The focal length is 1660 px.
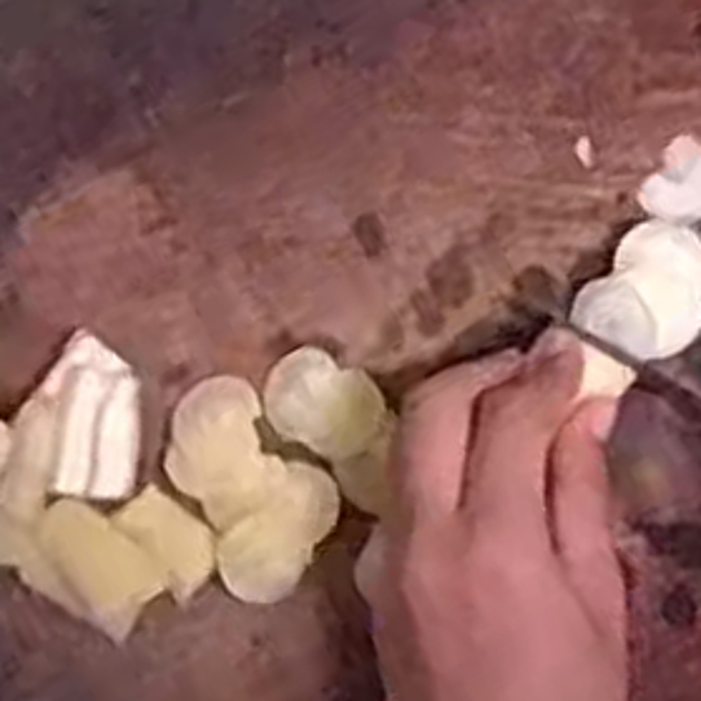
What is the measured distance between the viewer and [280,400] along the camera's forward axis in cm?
47.6

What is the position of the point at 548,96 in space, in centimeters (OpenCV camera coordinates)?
(6.0, -7.6, 49.4)

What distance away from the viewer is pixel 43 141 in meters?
0.502

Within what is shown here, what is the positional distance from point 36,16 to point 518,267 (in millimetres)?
167

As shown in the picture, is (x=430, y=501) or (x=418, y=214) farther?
(x=418, y=214)

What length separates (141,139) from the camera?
499 mm

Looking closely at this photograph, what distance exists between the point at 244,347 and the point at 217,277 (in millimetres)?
23

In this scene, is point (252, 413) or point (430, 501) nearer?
point (430, 501)

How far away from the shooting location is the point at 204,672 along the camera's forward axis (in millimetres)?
469

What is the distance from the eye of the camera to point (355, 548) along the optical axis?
1.548ft

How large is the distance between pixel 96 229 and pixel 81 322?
2.8cm

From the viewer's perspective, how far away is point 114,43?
503 mm

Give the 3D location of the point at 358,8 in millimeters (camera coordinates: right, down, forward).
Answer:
(2, -104, 500)

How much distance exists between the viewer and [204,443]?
1.561ft

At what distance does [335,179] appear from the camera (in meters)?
0.493

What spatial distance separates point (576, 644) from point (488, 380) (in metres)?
0.072

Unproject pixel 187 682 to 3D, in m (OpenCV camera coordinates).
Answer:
(-0.045, 0.091, 0.469)

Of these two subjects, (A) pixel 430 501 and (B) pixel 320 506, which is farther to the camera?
(B) pixel 320 506

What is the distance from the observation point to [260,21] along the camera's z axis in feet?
1.644
